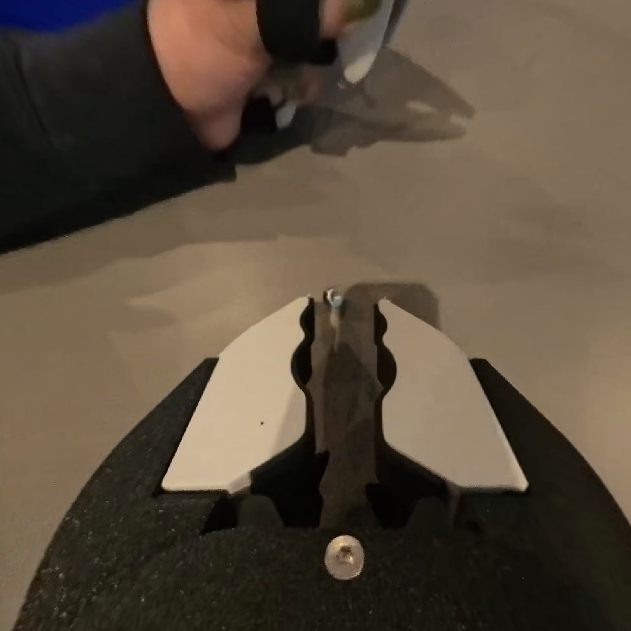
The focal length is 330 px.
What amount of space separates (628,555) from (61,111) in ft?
0.776

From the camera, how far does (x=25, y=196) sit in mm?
184

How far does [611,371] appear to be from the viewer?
0.133 meters

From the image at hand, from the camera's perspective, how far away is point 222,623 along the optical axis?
42 mm

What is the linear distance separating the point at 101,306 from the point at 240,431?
152 millimetres

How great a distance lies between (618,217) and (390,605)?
21.0 centimetres

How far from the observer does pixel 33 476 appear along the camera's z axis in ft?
0.516

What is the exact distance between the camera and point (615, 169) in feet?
0.562

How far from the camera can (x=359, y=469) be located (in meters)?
0.136

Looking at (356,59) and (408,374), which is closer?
(408,374)

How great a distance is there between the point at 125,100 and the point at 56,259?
10.0 centimetres

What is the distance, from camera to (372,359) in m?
0.153

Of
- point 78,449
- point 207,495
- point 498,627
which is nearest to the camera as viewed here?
point 498,627

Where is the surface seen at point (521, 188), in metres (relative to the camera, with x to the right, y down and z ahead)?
(0.115, -0.070, 0.176)

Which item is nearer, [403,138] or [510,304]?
[510,304]

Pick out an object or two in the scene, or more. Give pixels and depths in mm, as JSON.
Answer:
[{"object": "small silver nut", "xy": [336, 298], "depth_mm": 163}]

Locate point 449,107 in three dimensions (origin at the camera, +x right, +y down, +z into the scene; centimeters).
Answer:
(8.6, -13.0, 20.6)

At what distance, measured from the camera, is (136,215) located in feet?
0.688
